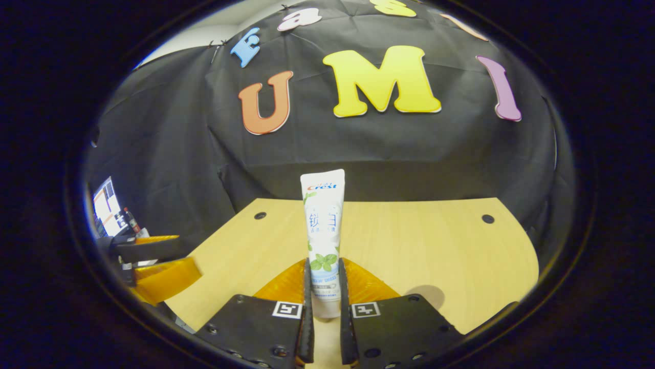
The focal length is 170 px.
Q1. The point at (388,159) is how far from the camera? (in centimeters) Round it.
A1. Maybe 51 centimeters.

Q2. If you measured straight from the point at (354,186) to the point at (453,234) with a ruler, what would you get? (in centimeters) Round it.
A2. About 39 centimeters apart.

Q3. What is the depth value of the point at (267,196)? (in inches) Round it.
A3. Roughly 31 inches.

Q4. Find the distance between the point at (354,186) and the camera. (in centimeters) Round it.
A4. The depth is 60 centimeters.

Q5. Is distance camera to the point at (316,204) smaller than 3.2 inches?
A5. no

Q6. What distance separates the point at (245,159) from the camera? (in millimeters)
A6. That's 722 millimeters.

